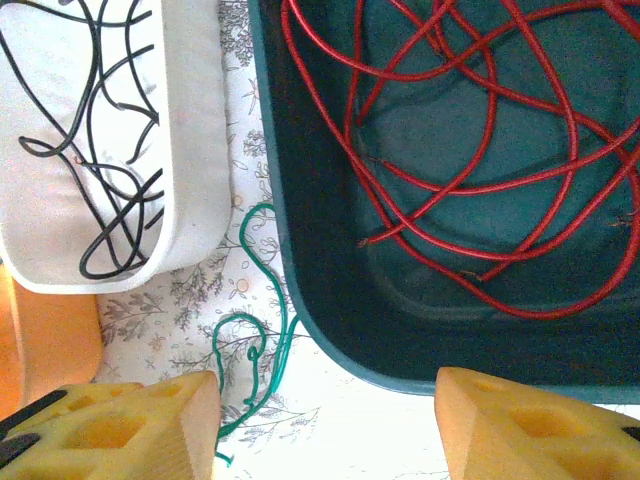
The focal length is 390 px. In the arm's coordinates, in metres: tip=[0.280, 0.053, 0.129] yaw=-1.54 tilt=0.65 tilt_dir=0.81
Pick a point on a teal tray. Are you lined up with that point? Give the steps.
Teal tray: at (387, 317)
Spot straight below the gripper: (433, 312)
Gap right in the picture ≈ -0.022 m
Gap up in the picture ≈ -0.003 m
Picture right, in the arm's axes = (cos(yaw), sin(yaw)) = (cos(-1.54), sin(-1.54)) = (0.031, -1.000)
Picture up, in the arm's axes = (-sin(yaw), cos(yaw)) = (1.000, 0.031)
Move = gap right × picture right + gap up × picture up = -0.022 × (0.031, -1.000) + (-0.003) × (1.000, 0.031) = (-0.004, 0.022) m
Target = tip + move = (0.280, 0.053) + (-0.004, 0.022) = (0.276, 0.075) m
Distance to move = √((-0.004)² + 0.022²) = 0.022 m
Lined up (within 0.02 m)? 0.022 ≥ 0.02, so no
